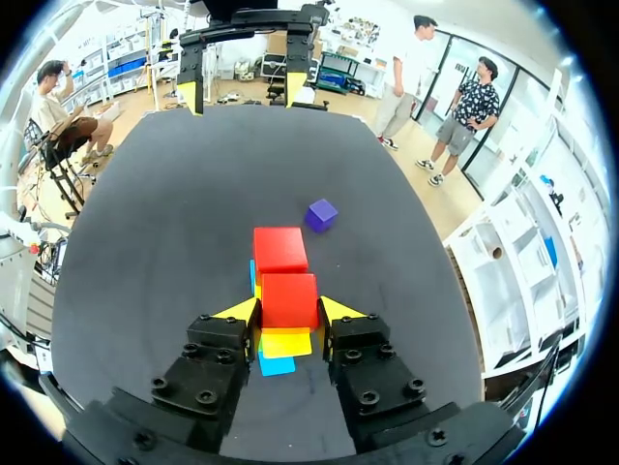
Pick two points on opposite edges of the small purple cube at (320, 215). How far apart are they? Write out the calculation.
True size ≈ 4.0 cm
Edge pixels: (310, 226), (331, 205)
Apparent size = sqrt((331 - 310)^2 + (226 - 205)^2) = 30 px
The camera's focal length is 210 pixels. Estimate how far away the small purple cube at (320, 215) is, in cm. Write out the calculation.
Depth = focal length * true size / apparent size = 210 * 4.0 / 30 = 28.0 cm
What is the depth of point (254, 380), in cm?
15.9
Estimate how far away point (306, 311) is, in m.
0.095
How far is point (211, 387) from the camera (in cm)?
4.3
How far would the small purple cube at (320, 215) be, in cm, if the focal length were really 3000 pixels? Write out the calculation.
Depth = focal length * true size / apparent size = 3000 * 4.0 / 30 = 400.0 cm
